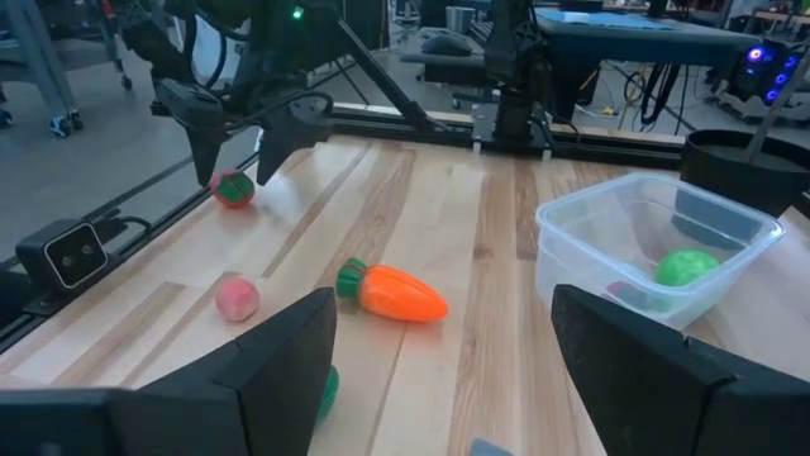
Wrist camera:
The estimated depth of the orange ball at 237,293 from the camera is 32 cm.
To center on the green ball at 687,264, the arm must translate right.
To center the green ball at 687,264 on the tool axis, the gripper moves 22 cm to the right and 9 cm down.
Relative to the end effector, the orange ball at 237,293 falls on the left.
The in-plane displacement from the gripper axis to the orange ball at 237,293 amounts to 14 cm to the left and 10 cm down.
